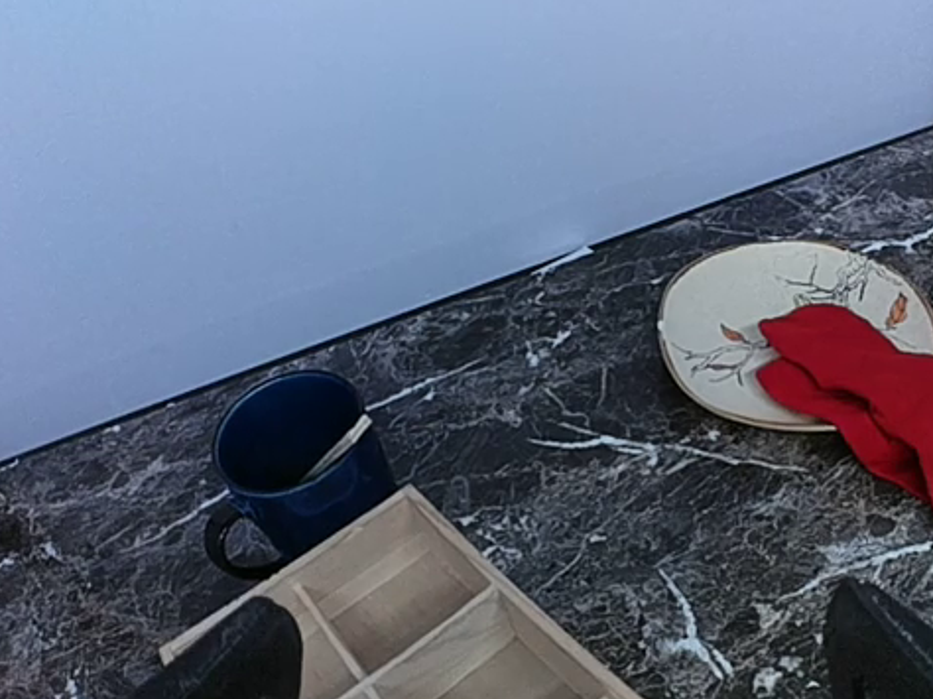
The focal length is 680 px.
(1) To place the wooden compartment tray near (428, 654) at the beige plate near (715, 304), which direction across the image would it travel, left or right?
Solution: right
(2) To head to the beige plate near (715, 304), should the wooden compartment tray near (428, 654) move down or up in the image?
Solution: up
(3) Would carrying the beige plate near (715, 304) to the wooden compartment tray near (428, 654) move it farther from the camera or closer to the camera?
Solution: closer
